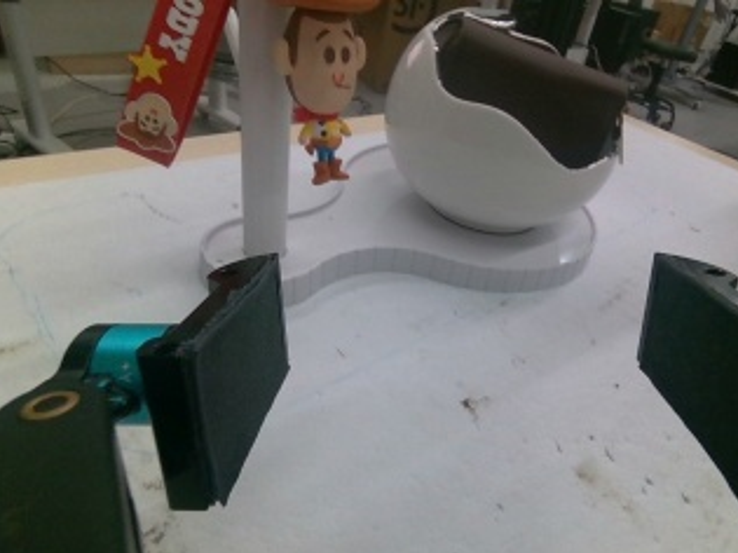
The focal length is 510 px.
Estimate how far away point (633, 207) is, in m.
0.41
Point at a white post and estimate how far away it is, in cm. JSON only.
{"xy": [263, 153], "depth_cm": 21.2}
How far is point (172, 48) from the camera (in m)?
0.15
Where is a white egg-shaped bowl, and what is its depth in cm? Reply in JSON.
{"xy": [497, 153], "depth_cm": 24.5}
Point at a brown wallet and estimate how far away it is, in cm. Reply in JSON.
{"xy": [537, 97], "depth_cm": 24.8}
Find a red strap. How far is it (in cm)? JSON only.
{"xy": [174, 71], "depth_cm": 15.4}
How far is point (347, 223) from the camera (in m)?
0.28
